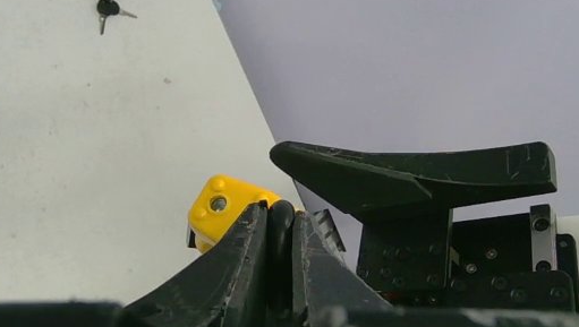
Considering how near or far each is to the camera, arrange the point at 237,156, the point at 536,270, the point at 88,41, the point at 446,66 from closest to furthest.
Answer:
the point at 536,270 → the point at 88,41 → the point at 446,66 → the point at 237,156

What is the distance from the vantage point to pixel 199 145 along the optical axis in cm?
77.2

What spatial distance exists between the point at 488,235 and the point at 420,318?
8.07 inches

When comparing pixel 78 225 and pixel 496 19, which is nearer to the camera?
pixel 78 225

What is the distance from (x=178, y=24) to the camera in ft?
2.657

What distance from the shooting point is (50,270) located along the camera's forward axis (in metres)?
0.554

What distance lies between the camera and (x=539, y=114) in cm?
71.7

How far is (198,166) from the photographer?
759 mm

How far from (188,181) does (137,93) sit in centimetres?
14.8

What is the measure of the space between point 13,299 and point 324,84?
0.580 metres

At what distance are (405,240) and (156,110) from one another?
0.571 metres

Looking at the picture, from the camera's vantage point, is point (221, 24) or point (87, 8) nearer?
point (87, 8)

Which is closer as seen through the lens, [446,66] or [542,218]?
[542,218]

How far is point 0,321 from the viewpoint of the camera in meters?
0.034

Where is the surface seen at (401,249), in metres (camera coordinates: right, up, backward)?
(0.052, -0.039, -0.225)

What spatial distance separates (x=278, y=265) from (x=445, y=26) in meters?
0.701

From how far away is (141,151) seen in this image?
0.687 meters

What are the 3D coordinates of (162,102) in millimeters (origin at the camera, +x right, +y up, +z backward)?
(-190, 92, -740)

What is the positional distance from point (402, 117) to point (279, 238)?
72.8 cm

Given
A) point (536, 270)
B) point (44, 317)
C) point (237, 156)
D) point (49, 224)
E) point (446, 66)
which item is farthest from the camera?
point (237, 156)

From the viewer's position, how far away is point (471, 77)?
74.5 cm

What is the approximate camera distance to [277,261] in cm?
12.6

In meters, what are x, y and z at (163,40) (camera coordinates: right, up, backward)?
(-0.198, 0.195, -0.775)
